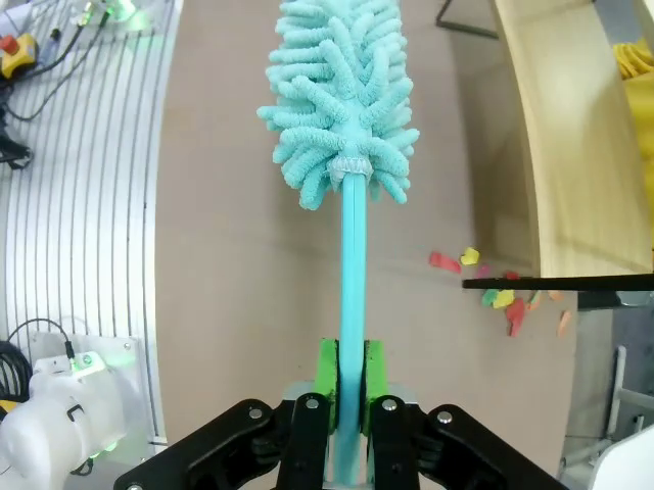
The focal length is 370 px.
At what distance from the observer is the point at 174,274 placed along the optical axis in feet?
1.453

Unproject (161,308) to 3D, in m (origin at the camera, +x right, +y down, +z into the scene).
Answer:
(-0.198, 0.067, 0.441)

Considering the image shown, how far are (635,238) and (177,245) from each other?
507mm

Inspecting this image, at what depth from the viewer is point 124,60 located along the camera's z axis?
0.499m

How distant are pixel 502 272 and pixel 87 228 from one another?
60.5cm

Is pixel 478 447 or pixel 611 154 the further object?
pixel 611 154

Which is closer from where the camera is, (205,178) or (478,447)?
(478,447)

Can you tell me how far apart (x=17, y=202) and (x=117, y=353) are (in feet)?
1.089

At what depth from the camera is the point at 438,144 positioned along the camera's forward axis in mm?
435

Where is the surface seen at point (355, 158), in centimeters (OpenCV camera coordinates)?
(1.3, -3.5, 12.9)

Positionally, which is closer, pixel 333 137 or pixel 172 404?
pixel 333 137

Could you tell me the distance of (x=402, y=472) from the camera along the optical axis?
0.250 feet

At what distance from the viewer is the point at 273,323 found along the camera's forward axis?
1.420 feet

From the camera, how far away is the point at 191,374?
432 mm

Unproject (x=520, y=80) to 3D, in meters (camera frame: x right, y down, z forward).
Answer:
(0.179, -0.156, 0.273)

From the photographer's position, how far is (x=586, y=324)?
3.753ft

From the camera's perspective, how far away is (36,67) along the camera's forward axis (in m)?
0.517

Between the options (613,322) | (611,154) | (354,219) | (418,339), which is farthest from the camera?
(613,322)

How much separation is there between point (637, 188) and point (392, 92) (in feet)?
0.995

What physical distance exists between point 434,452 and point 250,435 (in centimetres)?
5.2

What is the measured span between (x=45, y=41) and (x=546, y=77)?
82.7 cm

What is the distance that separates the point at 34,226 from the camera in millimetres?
510

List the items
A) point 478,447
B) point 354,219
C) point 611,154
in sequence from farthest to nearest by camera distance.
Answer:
1. point 611,154
2. point 354,219
3. point 478,447
